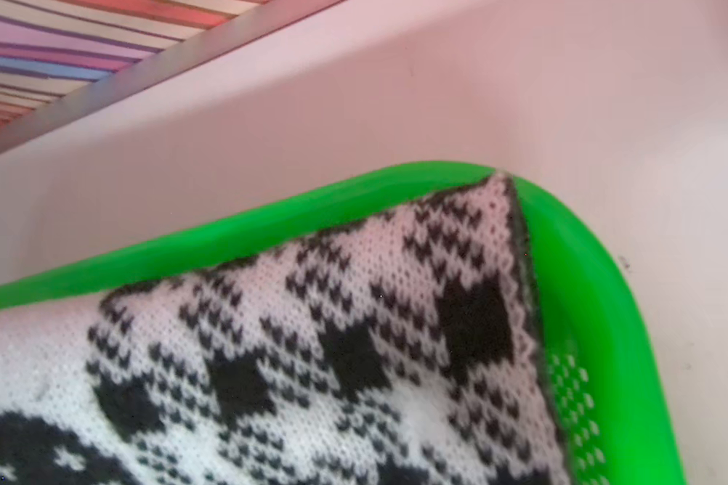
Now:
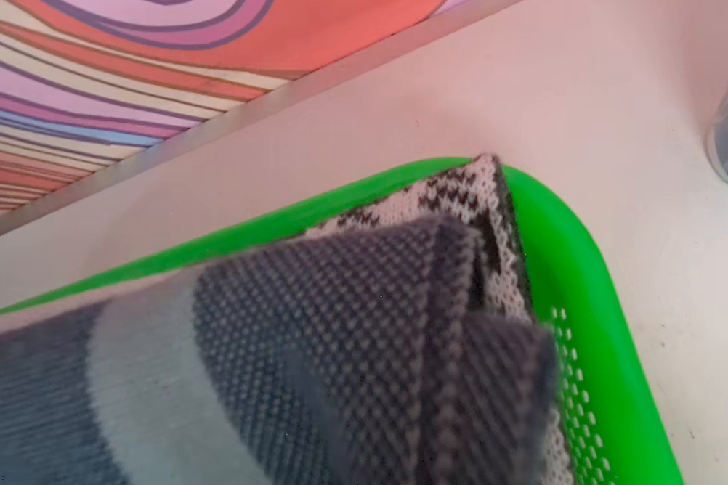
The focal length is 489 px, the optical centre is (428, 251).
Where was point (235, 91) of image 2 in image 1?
[192, 16]
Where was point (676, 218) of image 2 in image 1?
[720, 215]
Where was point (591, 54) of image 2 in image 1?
out of view
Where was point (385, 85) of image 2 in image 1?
[373, 19]
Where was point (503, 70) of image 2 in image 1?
[520, 7]
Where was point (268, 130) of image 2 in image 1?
[233, 70]
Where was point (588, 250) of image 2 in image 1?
[625, 311]
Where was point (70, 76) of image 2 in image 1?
out of view
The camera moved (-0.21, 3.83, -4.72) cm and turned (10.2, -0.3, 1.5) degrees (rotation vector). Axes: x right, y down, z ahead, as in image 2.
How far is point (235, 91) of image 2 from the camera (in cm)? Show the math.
Same point in image 1: (192, 16)
Lens distortion: small, but non-square pixels can throw off triangulation
Depth by eye ≈ 38.7 cm
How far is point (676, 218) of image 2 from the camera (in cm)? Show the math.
Same point in image 1: (720, 215)
Lens distortion: small
Corrected for the turn = (720, 215) rotated by (-10.2, 0.3, -1.5) degrees = (724, 295)
Parallax in y = 295 − 218 = 77 px
Pixels from centre = 295 − 251 = 44 px
Depth = (focal length × move down − pixels from centre × move ahead) / parallax = (489 × 3.83 − 44 × (-4.72)) / 77 = (1872.87 − (-207.68)) / 77 = 2080.55 / 77 = 27.0 cm
